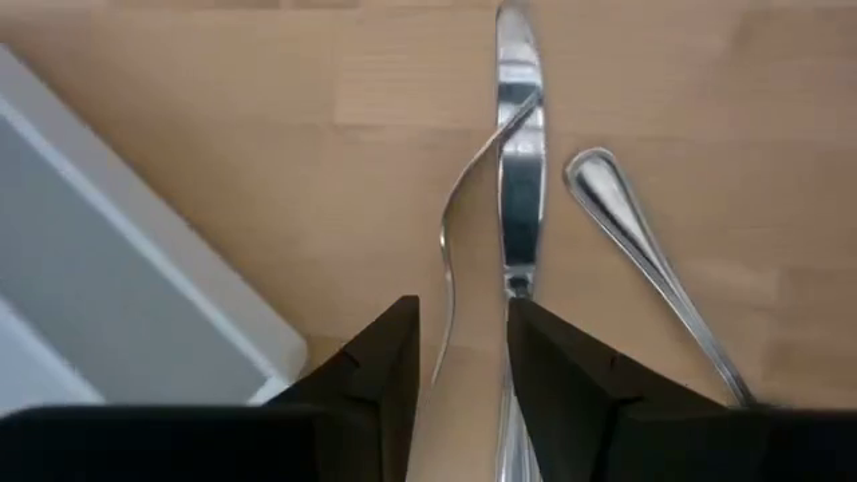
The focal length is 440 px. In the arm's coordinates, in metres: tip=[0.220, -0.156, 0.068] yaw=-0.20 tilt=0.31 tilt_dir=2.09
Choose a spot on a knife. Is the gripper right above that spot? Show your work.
Knife: pixel (518, 149)
Where the gripper would land: (489, 262)
Gap right in the image ≈ 0.011 m
Gap up in the image ≈ 0.047 m
Image right, in the arm's axes = (cos(yaw), sin(yaw)) = (cos(-0.20), sin(-0.20)) = (0.980, -0.199)
Image up, in the arm's axes = (-sin(yaw), cos(yaw)) = (0.199, 0.980)
Move = gap right × image right + gap up × image up = 0.011 × (0.980, -0.199) + 0.047 × (0.199, 0.980) = (0.020, 0.044) m
Goal = tip + move = (0.220, -0.156) + (0.020, 0.044) = (0.240, -0.112) m
Distance to move = √(0.020² + 0.044²) = 0.048 m
Lined up (within 0.02 m)? 0.048 ≥ 0.02, so no
